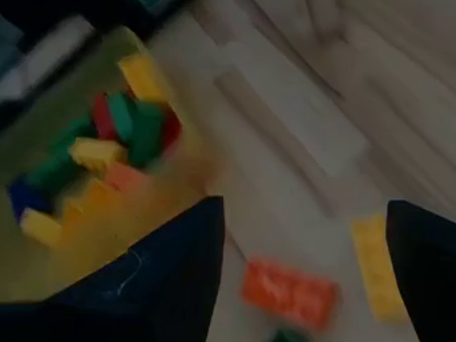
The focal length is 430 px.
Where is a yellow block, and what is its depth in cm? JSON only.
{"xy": [367, 229], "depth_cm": 29.0}
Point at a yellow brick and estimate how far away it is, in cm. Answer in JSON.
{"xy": [137, 67], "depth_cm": 43.4}
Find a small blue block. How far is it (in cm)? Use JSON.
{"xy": [24, 198], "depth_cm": 45.8}
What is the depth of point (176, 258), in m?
0.07
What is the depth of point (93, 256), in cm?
38.7
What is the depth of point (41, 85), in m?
0.57
